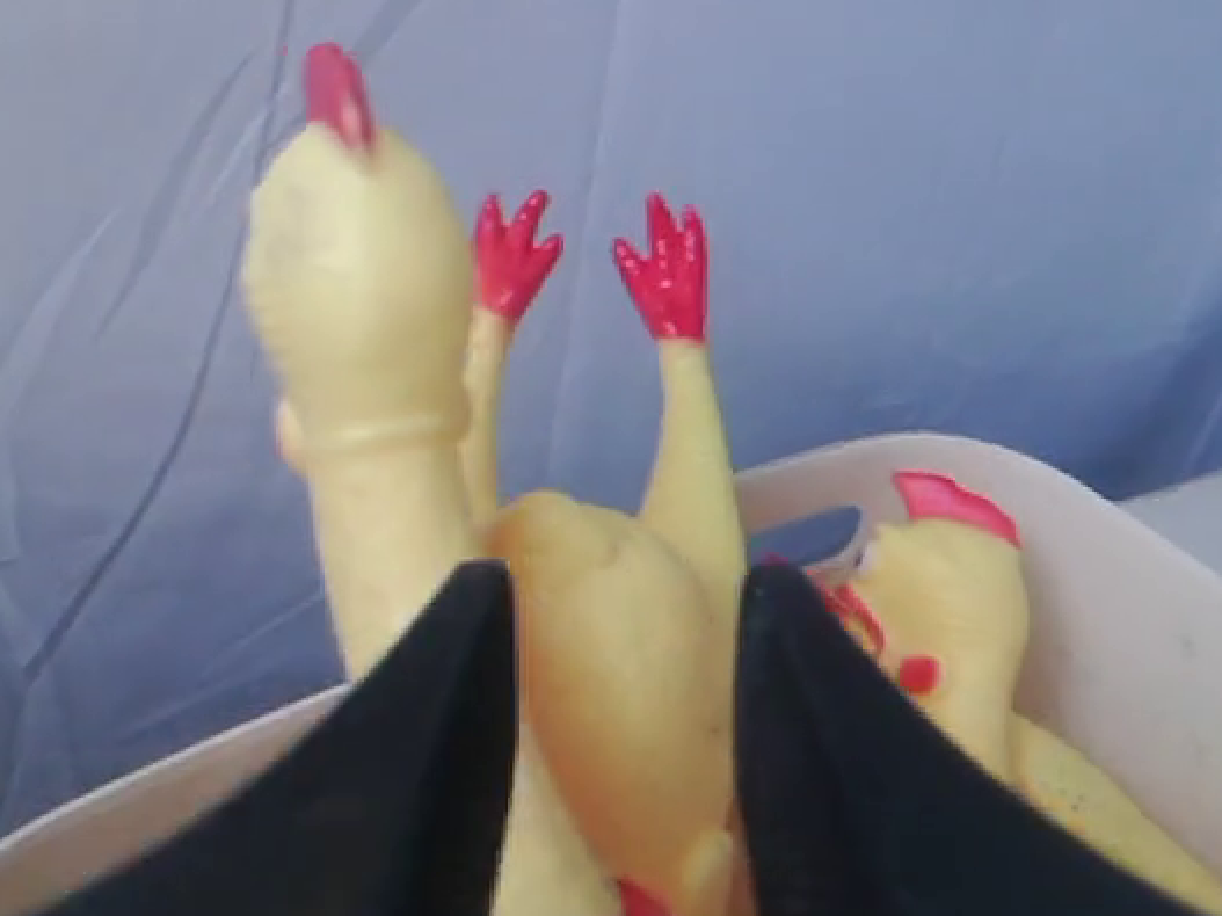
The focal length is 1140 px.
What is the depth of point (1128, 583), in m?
0.382
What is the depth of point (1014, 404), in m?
0.733
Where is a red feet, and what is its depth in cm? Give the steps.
Pixel: (671, 279)
Opposite edges: (617, 266), (706, 266)
Size in the image = 706 - 617 = 89 px
True size ≈ 2.6 cm
Depth = focal length · true size / size in the image = 1140 · 2.6 / 89 = 33.3 cm
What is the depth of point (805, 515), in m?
0.397
